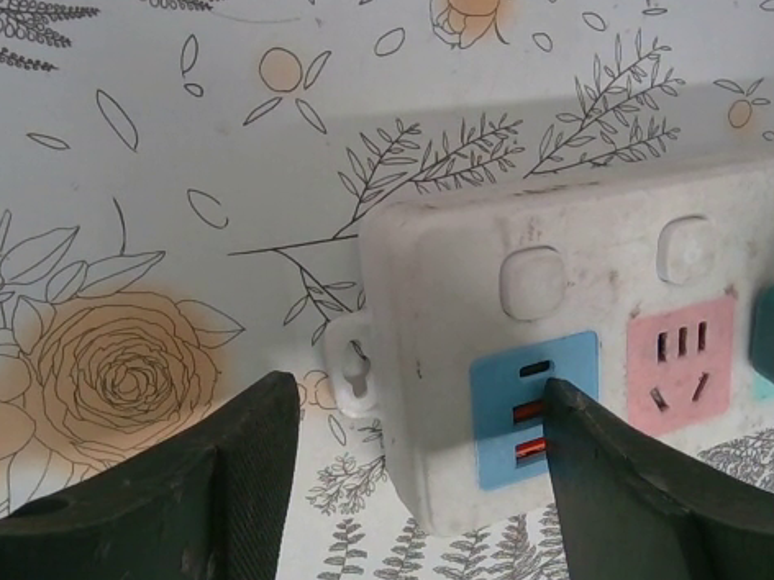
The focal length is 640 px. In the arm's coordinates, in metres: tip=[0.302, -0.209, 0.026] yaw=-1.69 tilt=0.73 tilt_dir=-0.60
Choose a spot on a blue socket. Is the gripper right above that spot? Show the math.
Blue socket: pixel (525, 405)
Going straight down, the gripper lands at: (417, 388)
Offset right in the image ≈ 0.022 m
Offset up in the image ≈ -0.002 m
Image right, in the arm's axes = (cos(yaw), sin(yaw)) = (cos(-1.69), sin(-1.69)) = (-0.119, -0.993)
Image up, in the arm's axes = (-sin(yaw), cos(yaw)) = (0.993, -0.119)
Move = offset right · image right + offset up · image up = 0.022 · (-0.119, -0.993) + (-0.002) · (0.993, -0.119) = (-0.005, -0.022) m
New position = tip + move = (0.302, -0.209) + (-0.005, -0.022) = (0.297, -0.231) m
Distance to move = √((-0.005)² + (-0.022)²) = 0.023 m
Lined up (within 0.02 m)? 0.023 ≥ 0.02, so no
